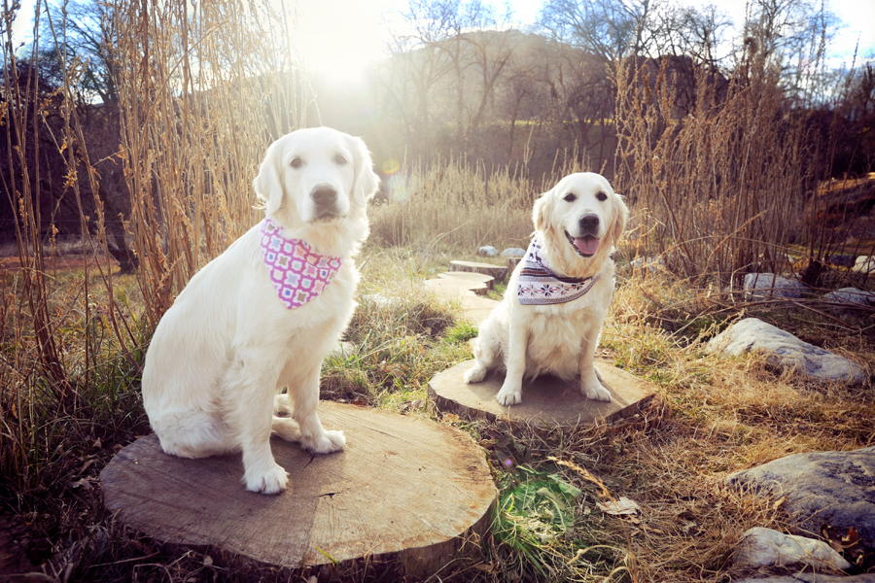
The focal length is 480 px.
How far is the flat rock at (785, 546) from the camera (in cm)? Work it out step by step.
Endpoints: (734, 560), (849, 563)
Actual span ≈ 37.9 cm
Span in pixels = √((849 - 734)² + (563 - 560)²) = 115 px
Distance from the camera = focal length × actual span / span in pixels = 480 × 37.9 / 115 = 158.2 cm
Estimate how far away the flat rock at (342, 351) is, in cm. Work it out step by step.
Endpoints: (329, 353), (355, 353)
Actual span ≈ 19.1 cm
Span in pixels = 355 - 329 = 26 px
Distance from the camera = focal length × actual span / span in pixels = 480 × 19.1 / 26 = 352.6 cm
